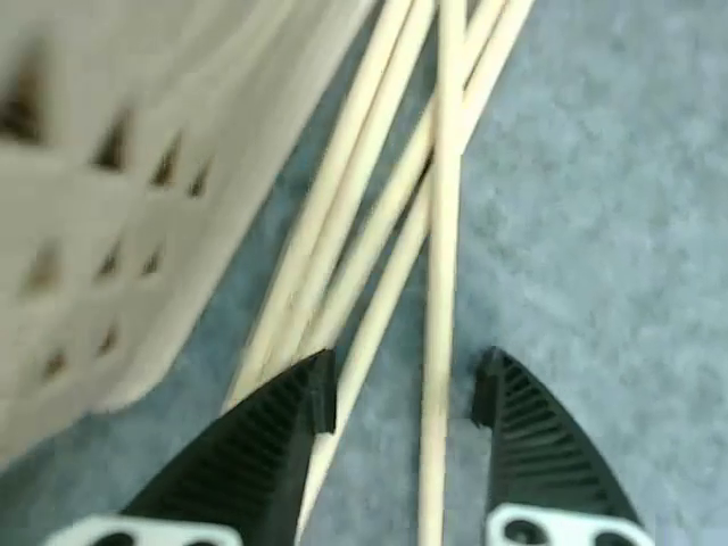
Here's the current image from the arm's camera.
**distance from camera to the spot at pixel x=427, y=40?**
Roughly 12.6 centimeters.

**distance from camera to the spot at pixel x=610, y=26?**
Roughly 12.5 centimeters.

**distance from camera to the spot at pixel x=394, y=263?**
Roughly 12.5 centimeters.

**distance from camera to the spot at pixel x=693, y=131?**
Roughly 12.6 centimeters.

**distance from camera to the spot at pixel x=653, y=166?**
Roughly 12.6 centimeters.

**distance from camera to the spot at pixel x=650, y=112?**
Roughly 12.6 centimeters.

